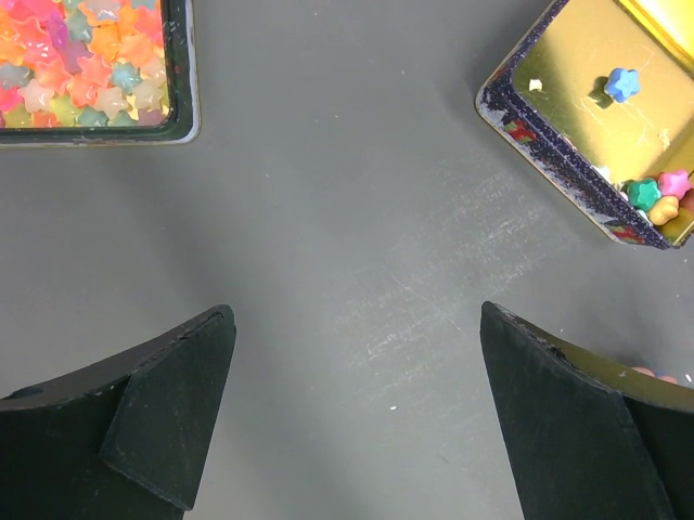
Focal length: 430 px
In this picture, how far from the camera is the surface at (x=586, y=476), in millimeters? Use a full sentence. The surface at (x=586, y=476) lies at roughly 80 mm from the camera.
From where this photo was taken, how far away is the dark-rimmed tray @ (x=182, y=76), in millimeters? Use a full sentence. The dark-rimmed tray @ (x=182, y=76) has a depth from the camera of 263 mm.
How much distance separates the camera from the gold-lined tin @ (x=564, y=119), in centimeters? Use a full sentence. From the lens, the gold-lined tin @ (x=564, y=119) is about 31.5 cm away.
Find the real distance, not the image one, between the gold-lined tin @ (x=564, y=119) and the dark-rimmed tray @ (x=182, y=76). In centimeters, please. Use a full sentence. The segment joining the gold-lined tin @ (x=564, y=119) and the dark-rimmed tray @ (x=182, y=76) has a length of 27.0 cm.
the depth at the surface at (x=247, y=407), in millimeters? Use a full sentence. The estimated depth of the surface at (x=247, y=407) from the camera is 321 mm.
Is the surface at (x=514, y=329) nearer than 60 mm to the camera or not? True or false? false
